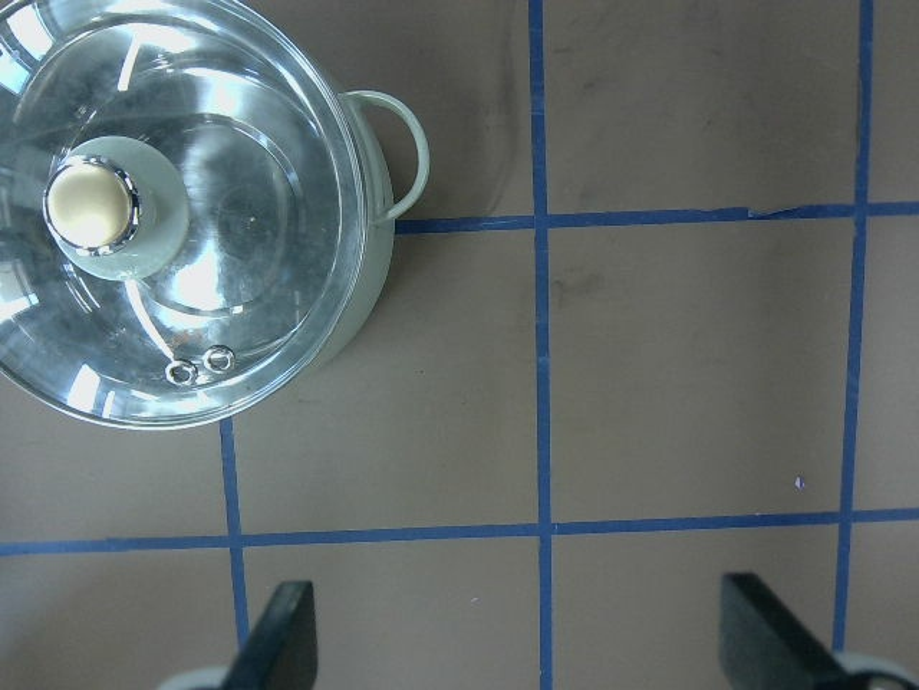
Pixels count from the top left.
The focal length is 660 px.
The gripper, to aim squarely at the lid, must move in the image up.
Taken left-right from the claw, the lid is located 152 millimetres left.
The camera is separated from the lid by 329 millimetres.
